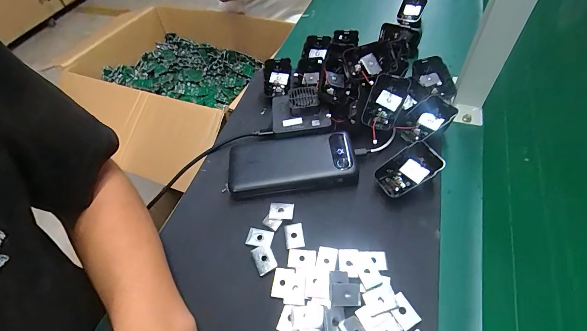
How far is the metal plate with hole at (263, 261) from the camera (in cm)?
31.5
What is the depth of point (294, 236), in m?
0.325
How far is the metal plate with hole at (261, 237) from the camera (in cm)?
33.1
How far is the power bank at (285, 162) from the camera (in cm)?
37.6
